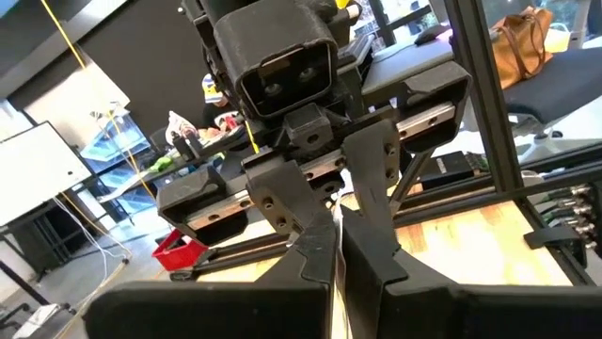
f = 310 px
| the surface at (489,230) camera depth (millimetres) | 486 |
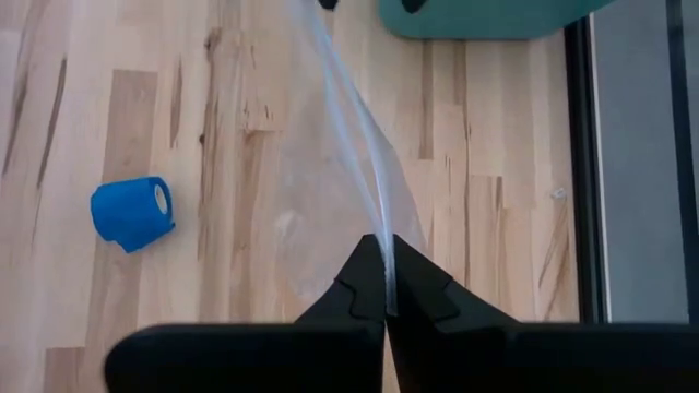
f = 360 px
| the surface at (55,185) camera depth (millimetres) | 350 |
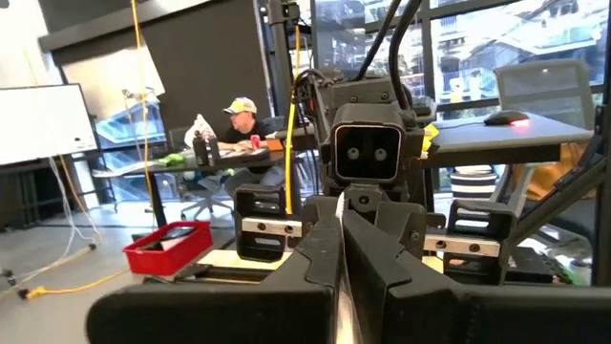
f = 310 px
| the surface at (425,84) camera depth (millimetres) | 2994 |
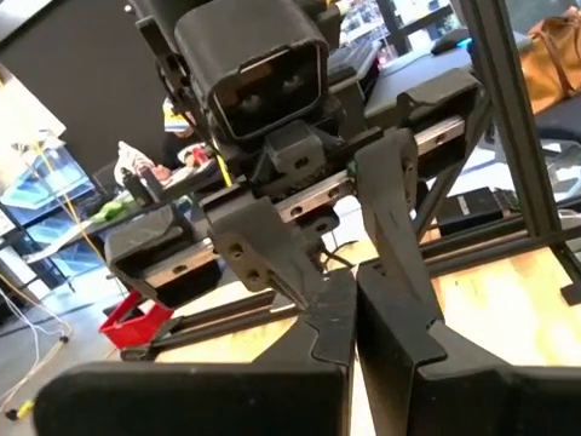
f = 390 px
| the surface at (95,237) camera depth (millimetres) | 2586 |
